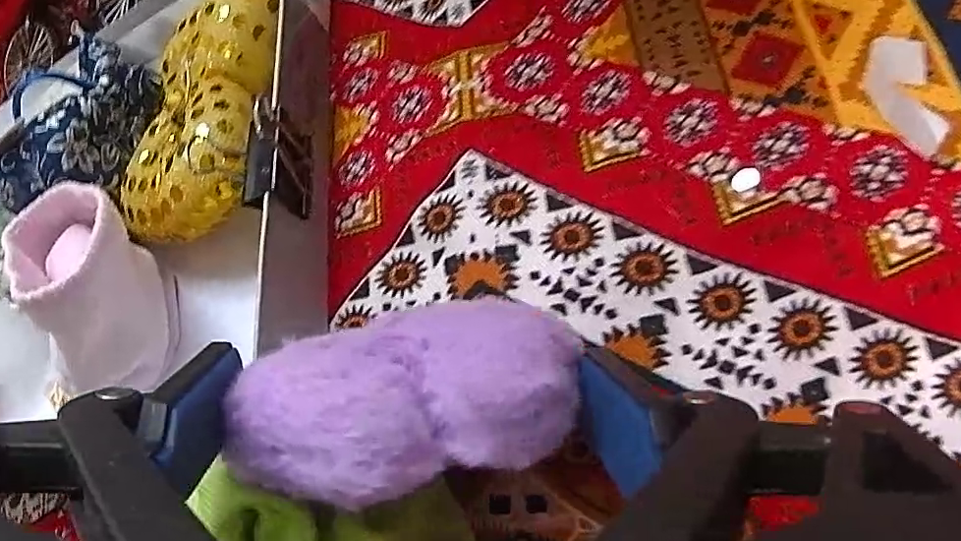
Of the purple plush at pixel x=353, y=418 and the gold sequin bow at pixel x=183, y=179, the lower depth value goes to the purple plush.
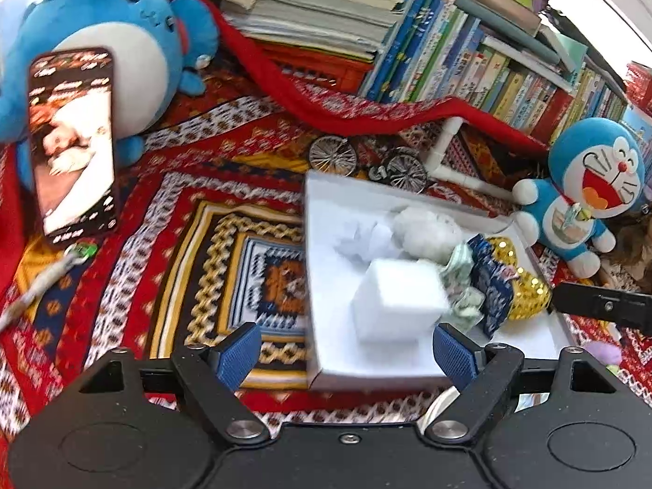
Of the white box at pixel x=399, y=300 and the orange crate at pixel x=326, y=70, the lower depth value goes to the white box.
